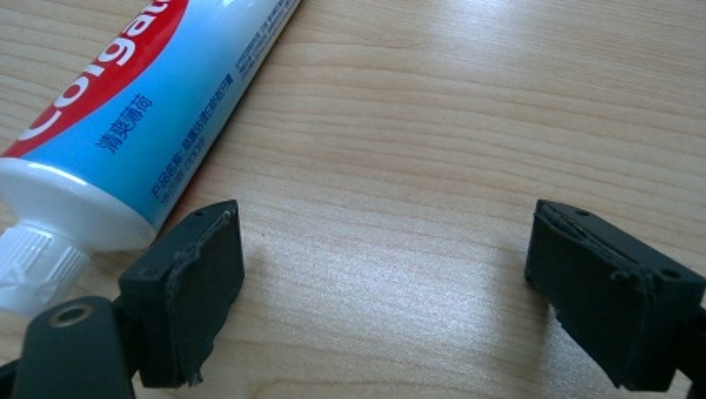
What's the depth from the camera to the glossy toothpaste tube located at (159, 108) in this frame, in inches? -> 4 in.
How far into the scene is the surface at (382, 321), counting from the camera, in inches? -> 4 in.
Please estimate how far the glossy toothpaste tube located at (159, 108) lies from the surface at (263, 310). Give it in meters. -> 0.06 m.
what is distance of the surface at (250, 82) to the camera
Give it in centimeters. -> 14 cm.
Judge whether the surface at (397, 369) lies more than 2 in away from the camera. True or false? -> True.
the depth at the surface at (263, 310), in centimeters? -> 10 cm.
